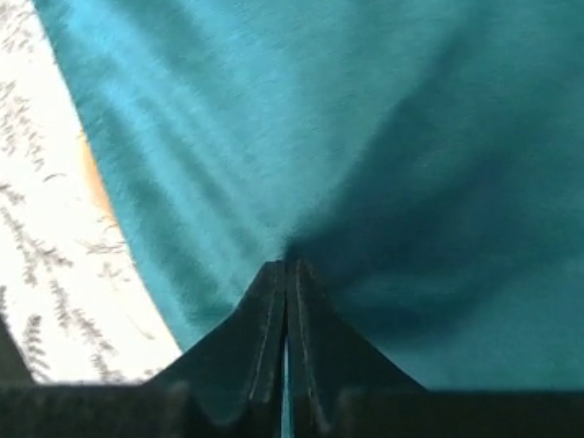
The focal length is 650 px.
As seen in the photo, which lies farther from the camera: the point at (506, 141) or the point at (465, 368)?
Answer: the point at (465, 368)
the point at (77, 237) or the point at (221, 115) nearer to camera
Answer: the point at (221, 115)
I want to know how far the point at (342, 214) is from the camera. Don't use digits.
Answer: fourteen centimetres
Could you estimate how far the point at (344, 131) is from the camera? Don't use digits.
Answer: thirteen centimetres
What is the true 3D distance from the point at (396, 298) to the point at (506, 141)? Don't use digits.
Answer: four centimetres
depth from camera for the point at (396, 298)
Don't use digits.
Answer: fourteen centimetres
